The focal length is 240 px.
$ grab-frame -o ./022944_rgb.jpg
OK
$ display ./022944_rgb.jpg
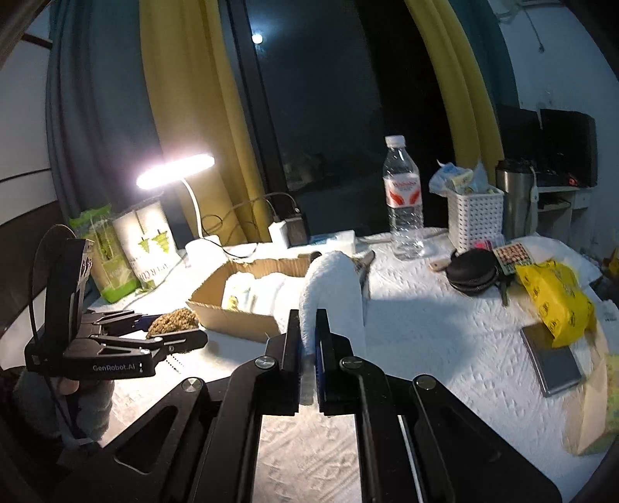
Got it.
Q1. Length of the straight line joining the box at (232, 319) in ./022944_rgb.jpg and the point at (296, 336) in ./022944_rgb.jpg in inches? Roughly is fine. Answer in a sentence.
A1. I get 9 inches.

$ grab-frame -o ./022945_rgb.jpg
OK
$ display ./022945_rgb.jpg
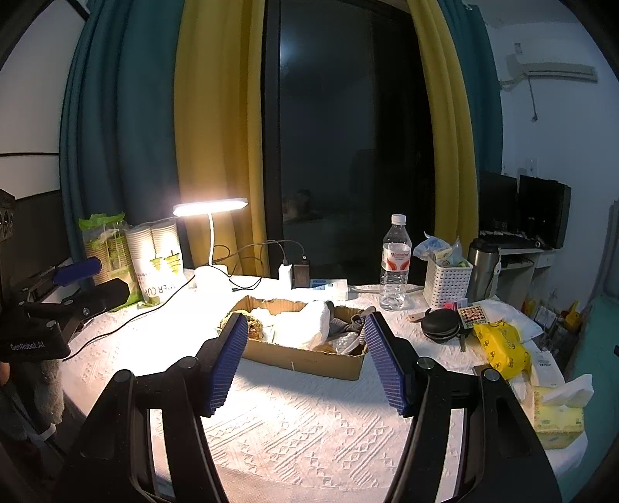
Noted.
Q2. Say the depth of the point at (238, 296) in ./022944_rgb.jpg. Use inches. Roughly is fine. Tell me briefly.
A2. Maybe 14 inches.

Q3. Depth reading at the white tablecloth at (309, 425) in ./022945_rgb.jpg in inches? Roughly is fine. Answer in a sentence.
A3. The white tablecloth at (309, 425) in ./022945_rgb.jpg sits about 11 inches away.

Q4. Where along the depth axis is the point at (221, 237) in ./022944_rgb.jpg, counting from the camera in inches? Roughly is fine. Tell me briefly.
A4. 28 inches.

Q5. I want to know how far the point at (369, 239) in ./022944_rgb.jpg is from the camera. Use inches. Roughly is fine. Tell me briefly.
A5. 21 inches.

